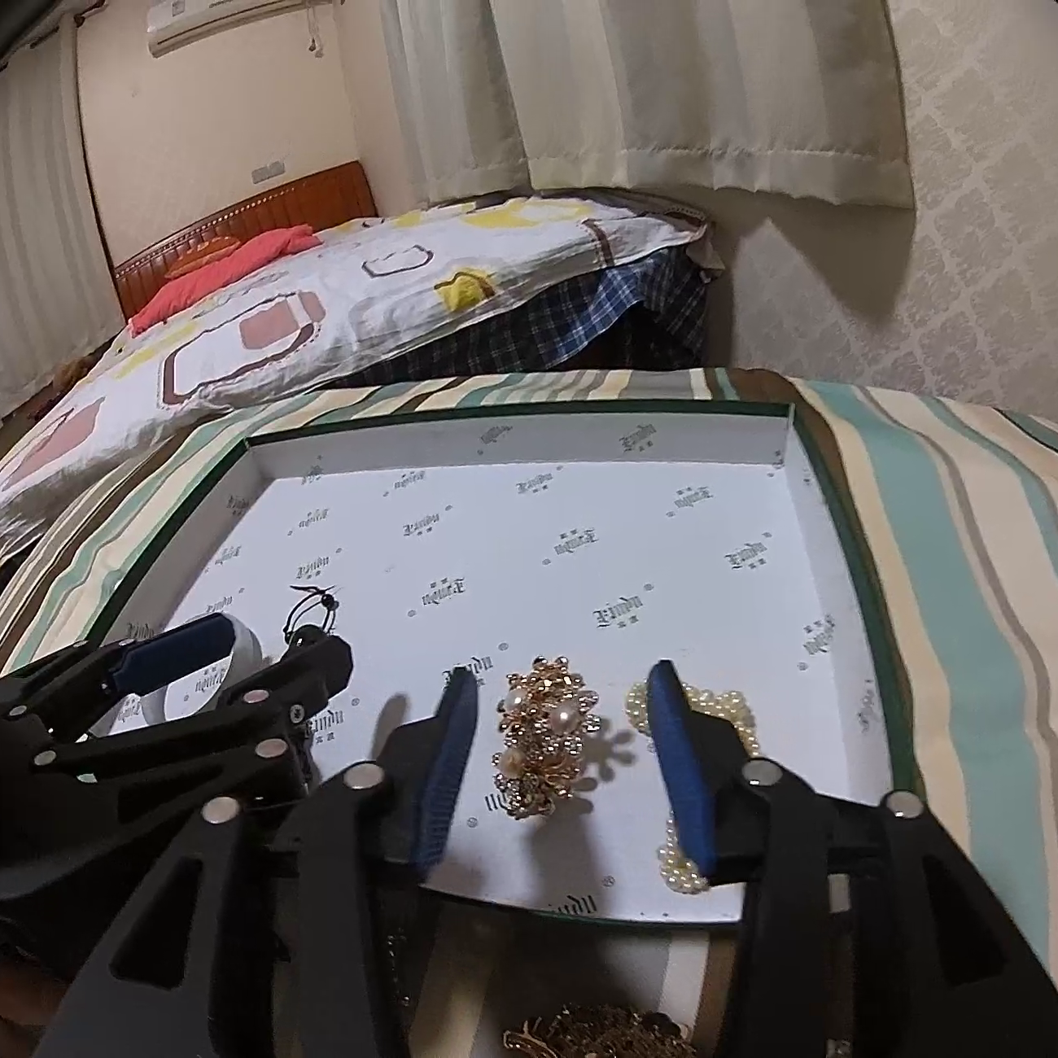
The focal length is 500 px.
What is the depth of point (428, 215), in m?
1.157
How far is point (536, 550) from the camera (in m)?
0.214
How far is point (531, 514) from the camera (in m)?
0.231
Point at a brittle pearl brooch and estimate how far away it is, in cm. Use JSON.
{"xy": [551, 745], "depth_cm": 13.9}
